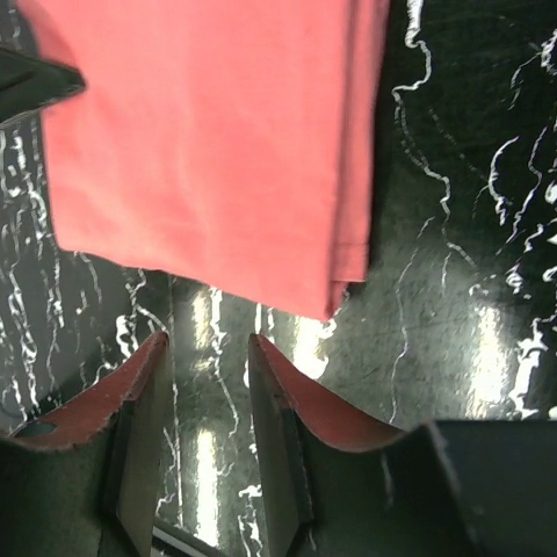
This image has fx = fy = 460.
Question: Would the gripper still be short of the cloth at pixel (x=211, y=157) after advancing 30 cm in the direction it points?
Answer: no

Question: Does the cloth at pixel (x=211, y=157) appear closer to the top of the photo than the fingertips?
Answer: yes

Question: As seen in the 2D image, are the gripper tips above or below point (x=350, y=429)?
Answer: above

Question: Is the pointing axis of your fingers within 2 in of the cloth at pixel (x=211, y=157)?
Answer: yes

